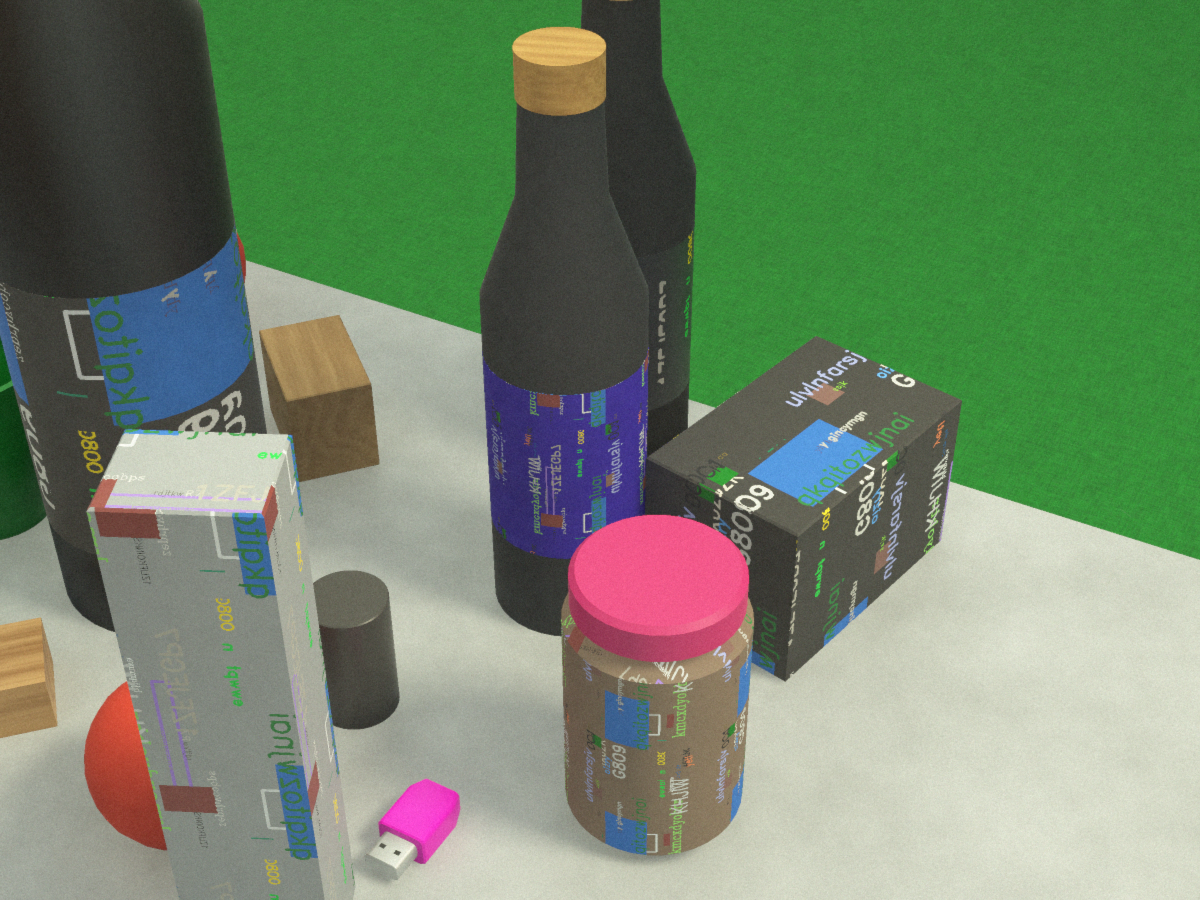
(1) Depth of the cylinder located at column 357, row 648 from the viewer? A rough figure will do.
Solution: The cylinder located at column 357, row 648 sits about 24 in away.
(2) What's the camera depth reading for the block located at column 320, row 396? A rough figure will do.
Solution: Maybe 28 in.
(3) Is the surface at column 611, row 132 farther from the camera than the surface at column 650, row 602, or is it the other way around?
Solution: The more distant is the surface at column 611, row 132.
(4) What is the distance between the cylinder located at column 357, row 648 and the box located at column 815, row 489, measured point to point? A rough figure will do.
Solution: About 7 in apart.
(5) How far is it from the surface at column 109, row 161 over to the block located at column 320, row 396? A rough figure will do.
Solution: Straight line: 8 in.
(6) Can you tell if the box located at column 815, row 489 is more than 12 in away from the camera?
Solution: yes
